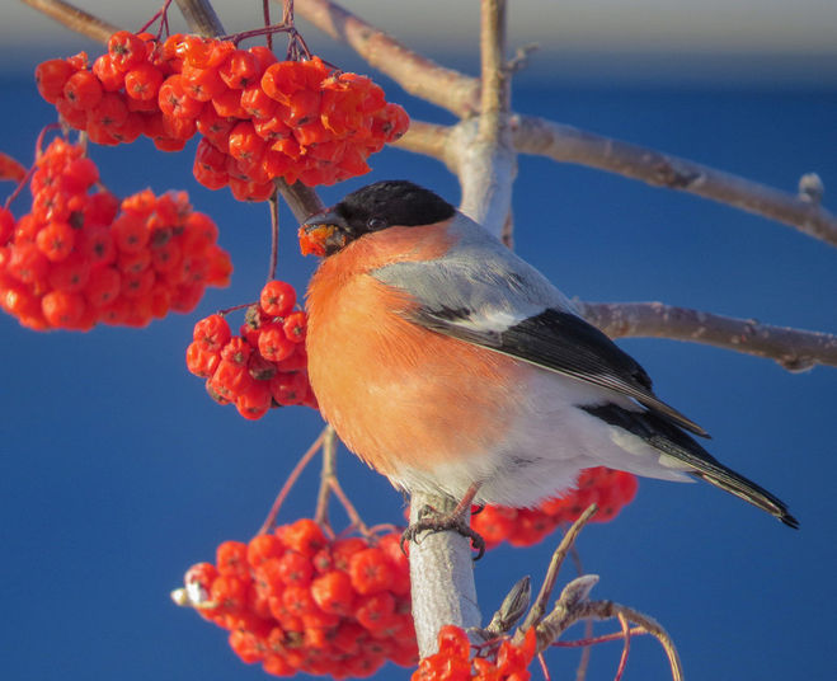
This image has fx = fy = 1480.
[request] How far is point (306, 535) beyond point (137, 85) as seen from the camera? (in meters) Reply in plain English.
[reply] By about 0.085 meters.
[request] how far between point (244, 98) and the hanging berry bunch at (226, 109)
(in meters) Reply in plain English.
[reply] 0.006 meters
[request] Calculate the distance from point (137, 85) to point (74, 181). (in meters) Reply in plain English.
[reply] Just about 0.056 meters.
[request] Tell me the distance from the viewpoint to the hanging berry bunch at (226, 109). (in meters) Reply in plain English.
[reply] Roughly 0.360 meters from the viewpoint.
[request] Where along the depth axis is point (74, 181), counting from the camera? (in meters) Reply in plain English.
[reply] Approximately 0.408 meters.
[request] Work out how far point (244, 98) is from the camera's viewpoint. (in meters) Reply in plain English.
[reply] That's 0.358 meters.
